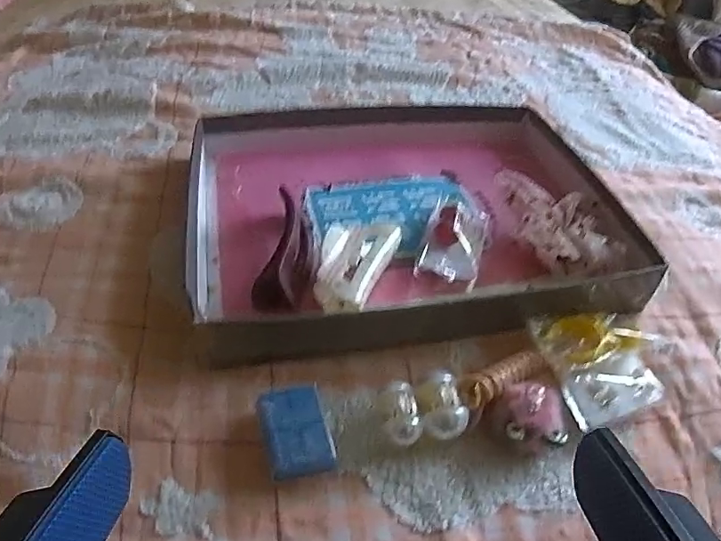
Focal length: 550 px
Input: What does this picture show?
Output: A shallow open box with a pink inside holds a few small accessories, with more small items lying in front of it and the tips of a gripper at the bottom edge.
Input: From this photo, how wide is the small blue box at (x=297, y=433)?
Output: 3.1 centimeters
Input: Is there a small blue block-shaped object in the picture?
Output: Yes, there is a small blue block-shaped object.
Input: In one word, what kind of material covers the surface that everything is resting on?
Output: Fabric
